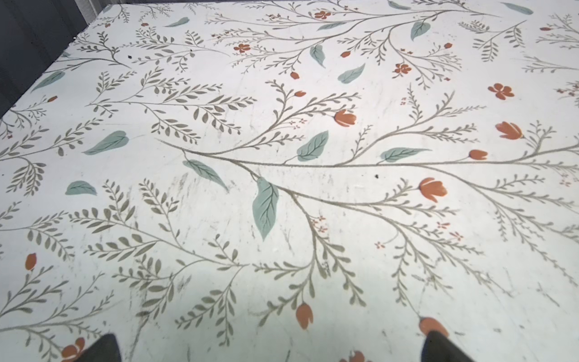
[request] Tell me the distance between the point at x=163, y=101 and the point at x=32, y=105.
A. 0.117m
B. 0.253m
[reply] A
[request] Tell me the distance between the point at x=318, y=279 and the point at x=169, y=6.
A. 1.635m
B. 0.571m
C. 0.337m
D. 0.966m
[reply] C
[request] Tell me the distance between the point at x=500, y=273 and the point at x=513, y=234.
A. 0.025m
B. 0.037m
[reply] A
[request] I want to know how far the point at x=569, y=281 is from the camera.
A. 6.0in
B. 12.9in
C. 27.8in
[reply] A
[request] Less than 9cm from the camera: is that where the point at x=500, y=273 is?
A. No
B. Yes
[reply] A
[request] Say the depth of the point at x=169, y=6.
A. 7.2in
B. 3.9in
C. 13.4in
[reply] C
